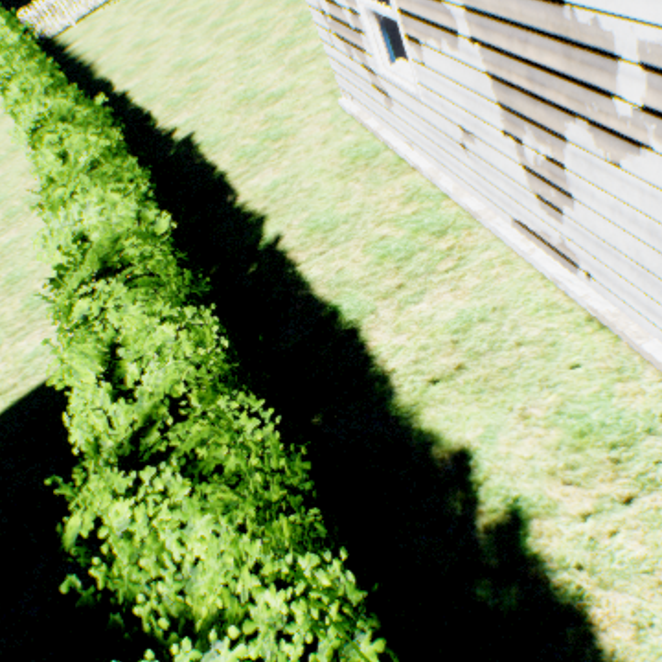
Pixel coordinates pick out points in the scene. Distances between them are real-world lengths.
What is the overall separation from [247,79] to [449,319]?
8065 millimetres

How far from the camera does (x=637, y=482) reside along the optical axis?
391 centimetres

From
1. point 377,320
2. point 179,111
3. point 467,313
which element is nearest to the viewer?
point 467,313

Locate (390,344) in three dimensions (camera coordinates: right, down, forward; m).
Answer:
(0.53, 0.13, 5.45)

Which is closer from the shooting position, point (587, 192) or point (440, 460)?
point (587, 192)

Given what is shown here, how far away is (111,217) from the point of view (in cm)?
550

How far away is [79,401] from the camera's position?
12.1 feet

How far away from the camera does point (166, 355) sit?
12.1 ft

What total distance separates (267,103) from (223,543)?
9004 millimetres

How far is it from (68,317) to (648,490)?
4189mm

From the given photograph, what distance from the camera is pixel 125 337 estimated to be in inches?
163

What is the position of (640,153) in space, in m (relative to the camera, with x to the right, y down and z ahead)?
(1.69, -0.98, 3.39)

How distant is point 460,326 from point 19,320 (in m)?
6.55

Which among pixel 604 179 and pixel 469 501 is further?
pixel 469 501

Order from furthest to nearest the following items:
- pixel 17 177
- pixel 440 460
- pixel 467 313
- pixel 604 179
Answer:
pixel 17 177 > pixel 467 313 > pixel 440 460 > pixel 604 179

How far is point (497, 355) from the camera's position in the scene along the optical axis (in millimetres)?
4946

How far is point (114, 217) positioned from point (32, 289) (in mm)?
4445

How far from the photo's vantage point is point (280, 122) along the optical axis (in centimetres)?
949

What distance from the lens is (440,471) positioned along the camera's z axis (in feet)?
14.5

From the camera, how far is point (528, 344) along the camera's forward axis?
16.1 feet

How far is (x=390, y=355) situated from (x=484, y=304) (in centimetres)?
95

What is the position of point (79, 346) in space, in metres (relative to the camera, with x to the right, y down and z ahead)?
(-1.86, 0.12, 4.22)

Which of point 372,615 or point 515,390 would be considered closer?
point 372,615
